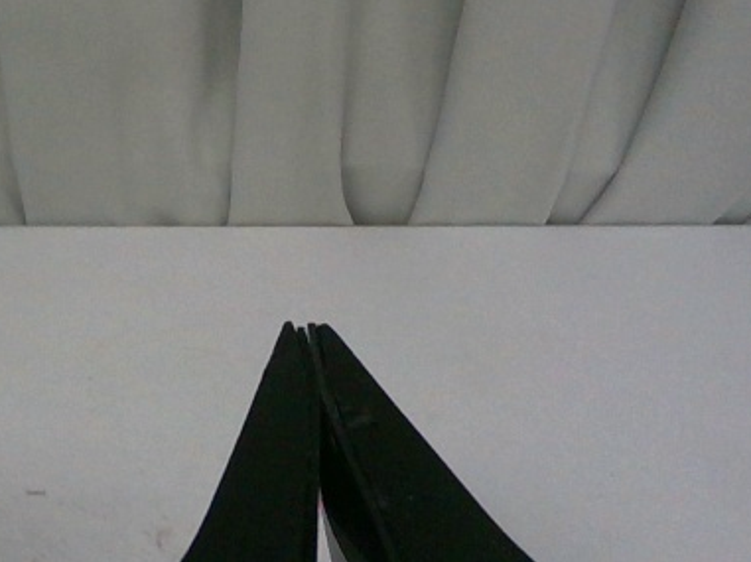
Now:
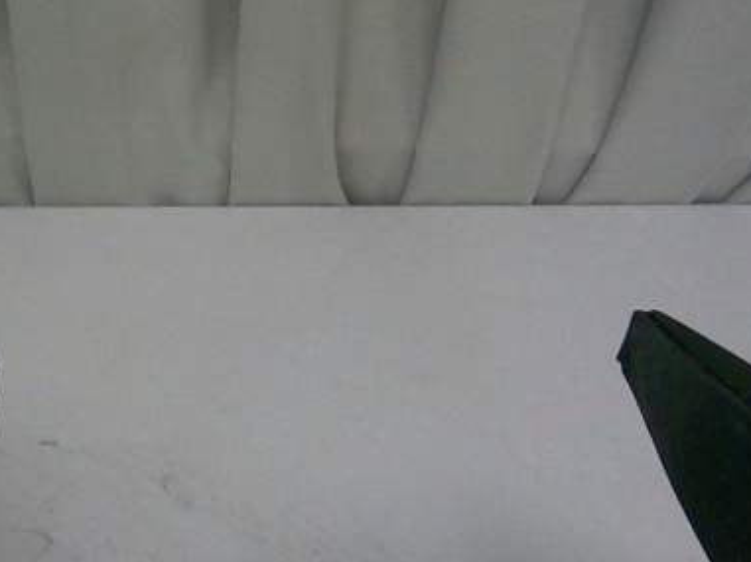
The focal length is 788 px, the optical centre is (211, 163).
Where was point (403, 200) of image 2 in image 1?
[410, 220]
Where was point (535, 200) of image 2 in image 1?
[550, 220]
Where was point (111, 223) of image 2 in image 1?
[105, 244]
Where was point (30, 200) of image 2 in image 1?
[21, 219]
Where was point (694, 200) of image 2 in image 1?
[717, 221]
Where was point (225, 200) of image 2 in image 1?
[225, 220]
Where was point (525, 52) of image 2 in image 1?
[544, 69]
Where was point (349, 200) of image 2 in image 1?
[355, 220]
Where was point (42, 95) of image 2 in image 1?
[32, 112]
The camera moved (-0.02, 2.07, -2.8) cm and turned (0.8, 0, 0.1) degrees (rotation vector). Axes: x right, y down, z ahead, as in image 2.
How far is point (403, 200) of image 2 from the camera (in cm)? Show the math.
Same point in image 1: (410, 220)
Lens distortion: small
Without the rotation = (410, 220) rotated by (-0.8, 0, -0.1) degrees = (410, 231)
Shift in y = 231 - 200 = 31 px
Pixels from centre = 231 - 163 = 68 px
Depth = (focal length * move down - pixels from centre * move ahead) / shift = (788 * 2.07 - 68 * (-2.8)) / 31 = (1631.16 - (-190.4)) / 31 = 1821.56 / 31 = 58.8 cm
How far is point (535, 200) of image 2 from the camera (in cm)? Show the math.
Same point in image 1: (550, 220)
Lens distortion: small
Without the rotation = (550, 220) rotated by (-0.8, 0, -0.1) degrees = (550, 230)
Shift in y = 230 - 200 = 30 px
Pixels from centre = 230 - 163 = 67 px
Depth = (focal length * move down - pixels from centre * move ahead) / shift = (788 * 2.07 - 67 * (-2.8)) / 30 = (1631.16 - (-187.6)) / 30 = 1818.76 / 30 = 60.6 cm
